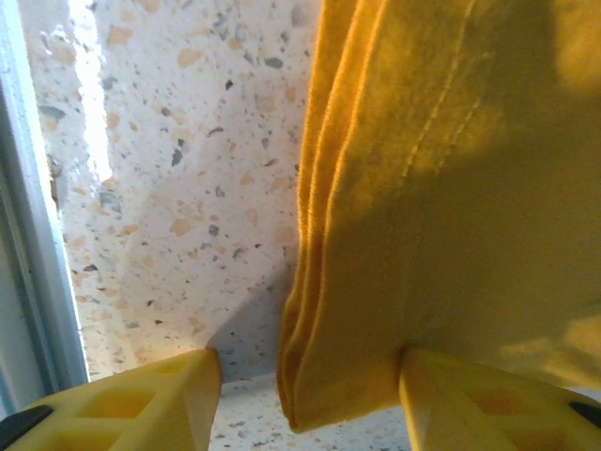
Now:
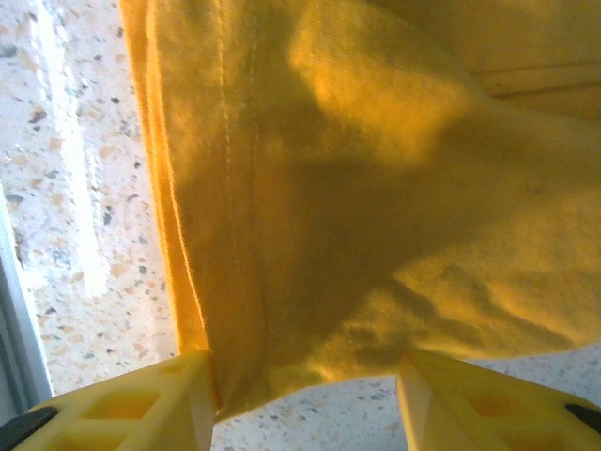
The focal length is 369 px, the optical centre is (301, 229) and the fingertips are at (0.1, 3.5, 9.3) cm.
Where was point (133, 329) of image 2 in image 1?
[191, 300]
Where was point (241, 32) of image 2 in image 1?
out of view
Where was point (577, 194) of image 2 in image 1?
out of view
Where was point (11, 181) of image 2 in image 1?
[49, 86]
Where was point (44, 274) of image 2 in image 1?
[86, 222]
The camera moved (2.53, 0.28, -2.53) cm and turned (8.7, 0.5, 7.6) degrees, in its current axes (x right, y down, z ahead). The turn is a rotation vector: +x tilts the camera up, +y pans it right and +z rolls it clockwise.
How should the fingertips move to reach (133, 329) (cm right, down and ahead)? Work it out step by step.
In image 1: (191, 300)
Lens distortion: small
Without the rotation = (191, 300) rotated by (-8.7, -0.5, -7.6) degrees = (197, 376)
Disparity in x = 197 - 133 = 64 px
Pixels from centre = 197 - 301 = -104 px
Depth = (focal length · move right - pixels from centre · move ahead) / disparity = (369 · 2.53 - (-104) · (-2.53)) / 64 = (933.57 - 263.12) / 64 = 670.45 / 64 = 10.5 cm
Right of the camera = (x - centre x) · depth / focal length = (133 - 301) · 10.5 / 369 = -4.8 cm
Down from the camera = (y - centre y) · depth / focal length = (329 - 229) · 10.5 / 369 = 2.8 cm
From the fingertips = (right, down, depth) - fingertips = (-4.8, 2.8, 10.5) - (0.1, 3.5, 9.3) = (-4.9, -0.7, 1.2) cm
Would the fingertips close on that exact spot? maybe
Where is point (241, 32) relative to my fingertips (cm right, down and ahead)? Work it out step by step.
In image 1: out of view, so can't triangulate
Depth ≈ 8.0 cm
Right of the camera = (x - centre x) · depth / focal length = (241 - 301) · 8.0 / 369 = -1.3 cm
Down from the camera = (y - centre y) · depth / focal length = (32 - 229) · 8.0 / 369 = -4.3 cm
From the fingertips = (right, down, depth) - fingertips = (-1.3, -4.3, 8.0) - (0.1, 3.5, 9.3) = (-1.4, -7.8, -1.3) cm
Would the fingertips close on that exact spot? no
